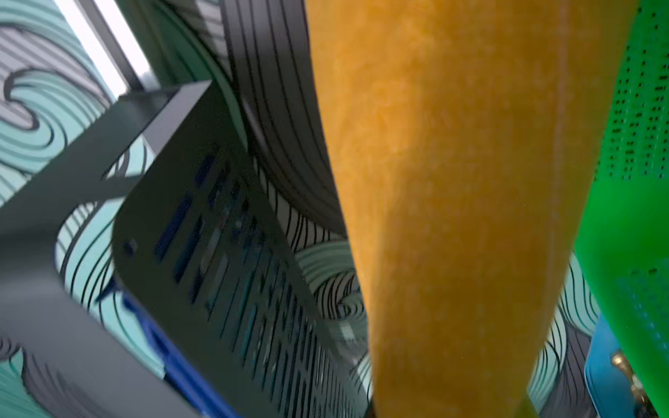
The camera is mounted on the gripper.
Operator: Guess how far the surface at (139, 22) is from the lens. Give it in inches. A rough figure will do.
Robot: 9 inches
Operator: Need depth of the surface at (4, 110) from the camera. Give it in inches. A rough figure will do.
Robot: 12 inches
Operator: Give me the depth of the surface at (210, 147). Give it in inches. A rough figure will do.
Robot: 9 inches
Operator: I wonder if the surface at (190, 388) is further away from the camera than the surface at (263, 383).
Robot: no
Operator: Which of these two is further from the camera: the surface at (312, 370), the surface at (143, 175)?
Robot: the surface at (312, 370)
